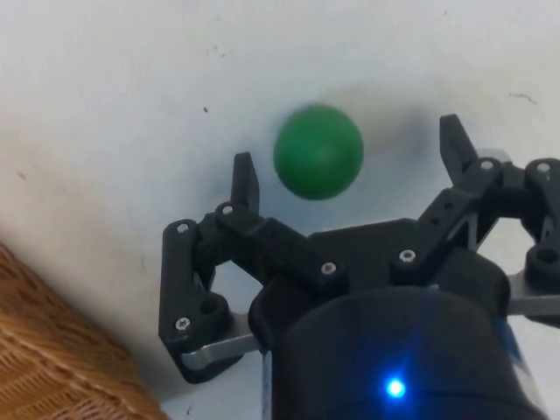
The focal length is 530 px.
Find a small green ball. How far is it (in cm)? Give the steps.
Pixel: (319, 151)
Edges: (288, 189), (347, 116)
Span in pixels = √((347 - 288)² + (189 - 116)²) = 94 px
Real span ≈ 4.3 cm
Distance = focal length × real span / span in pixels = 530 × 4.3 / 94 = 24.2 cm
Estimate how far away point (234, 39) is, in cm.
23.9
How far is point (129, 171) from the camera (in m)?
0.283
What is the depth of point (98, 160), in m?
0.278
